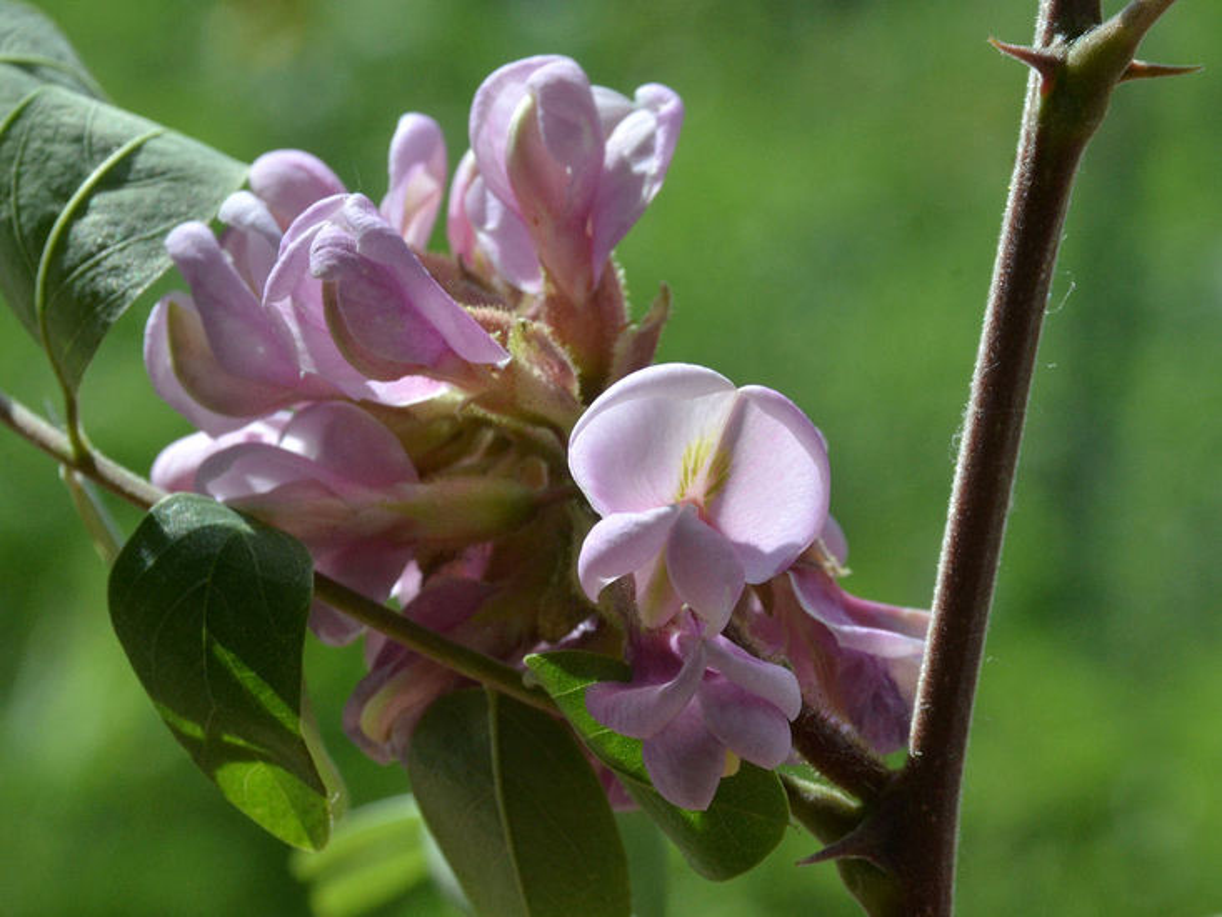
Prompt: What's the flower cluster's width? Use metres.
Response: 0.05m.

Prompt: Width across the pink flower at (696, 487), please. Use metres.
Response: 0.02m.

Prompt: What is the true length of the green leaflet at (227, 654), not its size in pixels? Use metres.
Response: 0.03m.

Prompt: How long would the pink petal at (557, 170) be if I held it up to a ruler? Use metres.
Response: 0.02m.

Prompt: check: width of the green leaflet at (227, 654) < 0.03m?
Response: Yep.

